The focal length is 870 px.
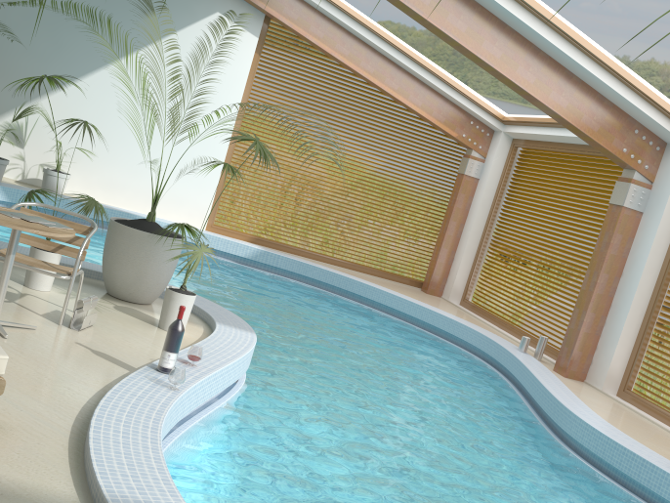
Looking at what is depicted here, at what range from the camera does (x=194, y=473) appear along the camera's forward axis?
4.85m

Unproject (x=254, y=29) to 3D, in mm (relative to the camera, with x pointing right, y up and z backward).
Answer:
(-1291, 3556, -14184)

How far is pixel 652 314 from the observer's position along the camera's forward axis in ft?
33.1

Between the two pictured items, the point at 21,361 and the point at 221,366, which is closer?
the point at 21,361

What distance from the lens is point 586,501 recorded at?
6513 mm

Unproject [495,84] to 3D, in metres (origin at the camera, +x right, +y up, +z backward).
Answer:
(3.75, 3.88, -20.31)

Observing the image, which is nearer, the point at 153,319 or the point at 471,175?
the point at 153,319

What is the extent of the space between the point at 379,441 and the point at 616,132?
5.51 meters

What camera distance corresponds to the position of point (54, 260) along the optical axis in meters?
6.96

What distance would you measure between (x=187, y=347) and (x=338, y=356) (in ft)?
9.19

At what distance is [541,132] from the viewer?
44.2ft

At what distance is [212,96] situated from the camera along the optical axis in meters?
14.2

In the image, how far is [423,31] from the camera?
833 inches

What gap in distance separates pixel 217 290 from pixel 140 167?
404 centimetres

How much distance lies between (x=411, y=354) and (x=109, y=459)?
6958 millimetres

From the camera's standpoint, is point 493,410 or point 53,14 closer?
point 493,410

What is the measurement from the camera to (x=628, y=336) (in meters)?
10.2

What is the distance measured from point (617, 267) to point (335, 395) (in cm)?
467

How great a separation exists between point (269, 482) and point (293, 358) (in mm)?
3360

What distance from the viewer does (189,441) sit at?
532cm

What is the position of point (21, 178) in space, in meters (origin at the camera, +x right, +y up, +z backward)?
(-4.86, 1.13, -13.69)

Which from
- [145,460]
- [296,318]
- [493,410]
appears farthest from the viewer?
[296,318]

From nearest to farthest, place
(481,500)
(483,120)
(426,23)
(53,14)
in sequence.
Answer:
(481,500) < (426,23) < (53,14) < (483,120)
